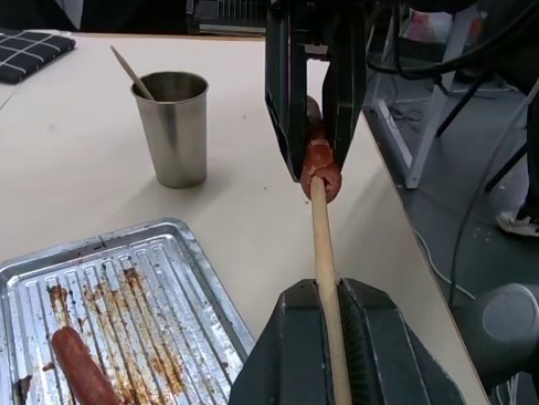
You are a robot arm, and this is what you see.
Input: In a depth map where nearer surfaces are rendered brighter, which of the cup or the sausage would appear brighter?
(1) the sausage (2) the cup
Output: (1)
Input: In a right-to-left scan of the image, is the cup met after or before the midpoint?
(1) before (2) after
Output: (2)
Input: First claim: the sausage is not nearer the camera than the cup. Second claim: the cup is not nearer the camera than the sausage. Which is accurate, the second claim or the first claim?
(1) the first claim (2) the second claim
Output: (2)
